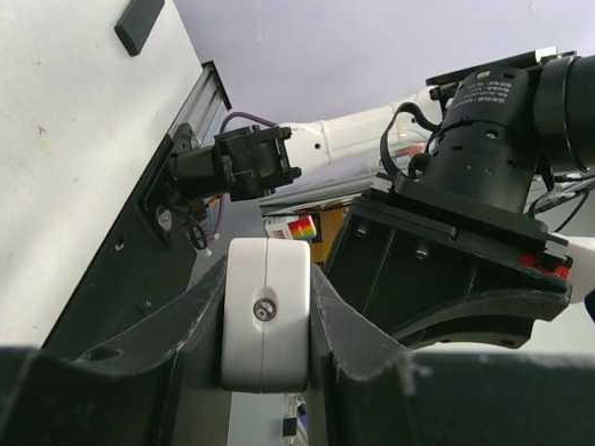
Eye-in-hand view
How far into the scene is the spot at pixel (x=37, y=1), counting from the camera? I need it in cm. Somewhere near 37.8 cm.
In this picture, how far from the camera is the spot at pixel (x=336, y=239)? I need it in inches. 8.5 in from the camera.
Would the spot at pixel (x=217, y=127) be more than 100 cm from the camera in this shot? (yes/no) No.
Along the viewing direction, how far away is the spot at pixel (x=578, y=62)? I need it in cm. 22.4 cm or so.
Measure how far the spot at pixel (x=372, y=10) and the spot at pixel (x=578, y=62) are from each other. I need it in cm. ~56.6 cm
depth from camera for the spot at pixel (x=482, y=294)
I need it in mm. Around 193 mm.
